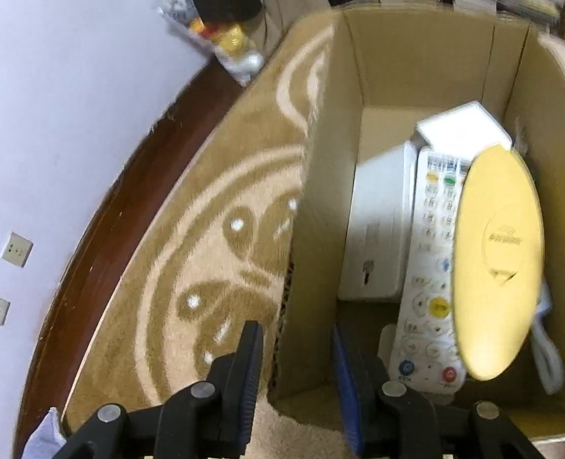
what is the distance from camera to the point at (37, 287) minus the distance to the point at (537, 184)
Give it in centimeters. Number only.
Answer:
60.2
What's the spatial distance between the point at (37, 287) and the point at (189, 77) (centimeters)? Number only.
Answer:
89.8
If you stretched a string from the point at (151, 146) straight to the point at (521, 235), how long would it be (centimeters)? Number only.
Answer:
109.1
What's the depth to the point at (189, 77) (centimeters)? Number only.
Answer:
104.1
